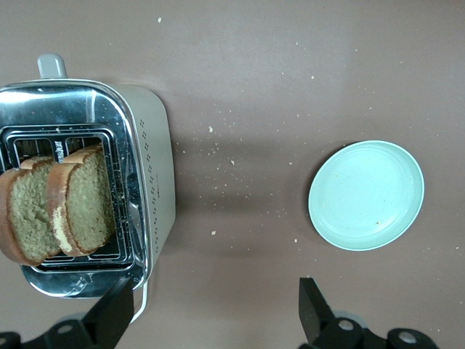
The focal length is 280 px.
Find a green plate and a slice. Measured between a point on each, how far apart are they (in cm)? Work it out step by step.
Green plate: pixel (367, 192), depth ≈ 49.4 cm
Slice: pixel (27, 241), depth ≈ 27.2 cm
Difference across the image ≈ 43.7 cm
Depth difference = 49.4 - 27.2 = 22.2 cm
Total distance = √(difference across the image² + depth difference²) = √(43.7² + 22.2²) = 49.0 cm
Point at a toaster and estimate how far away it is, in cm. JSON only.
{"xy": [55, 115], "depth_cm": 27.3}
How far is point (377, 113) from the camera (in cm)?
46.1
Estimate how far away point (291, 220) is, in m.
0.51
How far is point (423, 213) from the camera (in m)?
0.51
